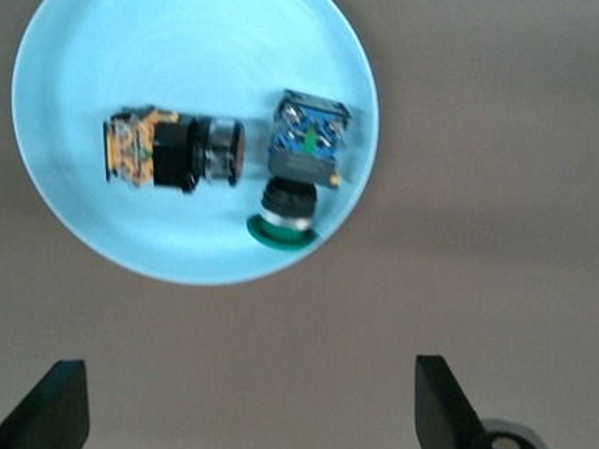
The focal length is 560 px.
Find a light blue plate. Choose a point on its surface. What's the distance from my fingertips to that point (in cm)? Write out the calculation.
Where the fingertips would meet: at (254, 368), depth ~ 16.4 cm
Light blue plate: at (191, 23), depth ~ 28.1 cm
Forward = object depth - fingertip depth = 28.1 - 16.4 = 11.7 cm
Right of the fingertips ~ -4.0 cm
Down from the fingertips ~ -13.0 cm
Total distance = sqrt(forward**2 + right**2 + down**2) = sqrt(11.7**2 + (-4.0)**2 + (-13.0)**2) = 17.9 cm
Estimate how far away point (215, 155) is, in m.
0.273
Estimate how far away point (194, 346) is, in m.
0.354
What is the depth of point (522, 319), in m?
0.347
